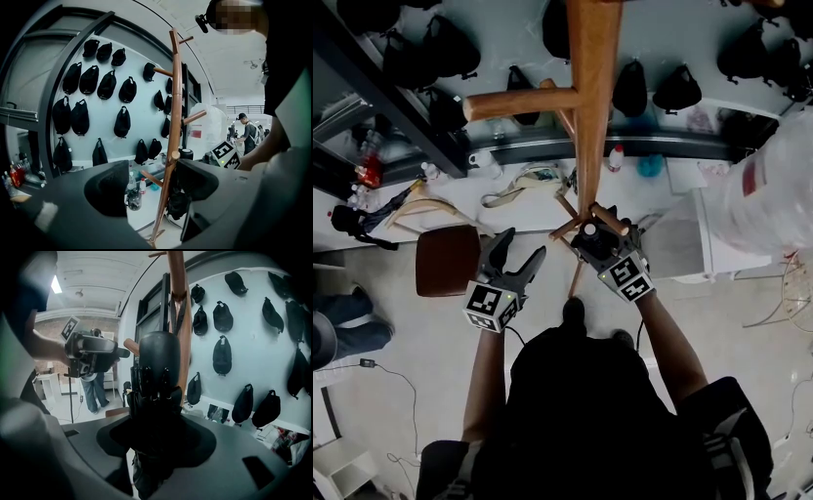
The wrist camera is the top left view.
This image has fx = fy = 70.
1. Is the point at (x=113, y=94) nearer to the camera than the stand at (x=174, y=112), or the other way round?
stand at (x=174, y=112)
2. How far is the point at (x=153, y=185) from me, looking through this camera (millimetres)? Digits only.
738
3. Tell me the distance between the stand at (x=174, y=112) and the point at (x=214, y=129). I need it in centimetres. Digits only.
44.2
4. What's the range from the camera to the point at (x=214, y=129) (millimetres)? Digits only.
448
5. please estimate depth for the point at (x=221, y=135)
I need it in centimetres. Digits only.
47.0
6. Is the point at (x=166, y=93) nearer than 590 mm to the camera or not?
No
